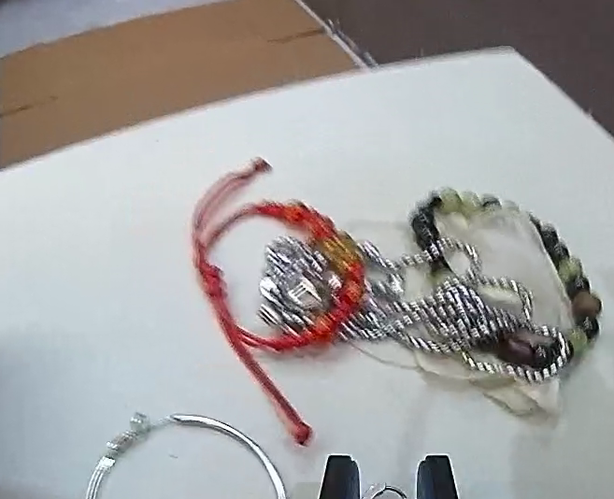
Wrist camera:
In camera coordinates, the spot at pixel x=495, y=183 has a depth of 20.4 centimetres.
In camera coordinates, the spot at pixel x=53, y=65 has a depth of 104.3 centimetres.
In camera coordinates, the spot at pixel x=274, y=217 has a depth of 18.7 centimetres.
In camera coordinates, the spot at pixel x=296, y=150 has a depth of 20.9 centimetres.
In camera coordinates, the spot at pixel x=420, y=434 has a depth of 14.1 centimetres.
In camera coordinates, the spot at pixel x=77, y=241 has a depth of 17.9 centimetres.
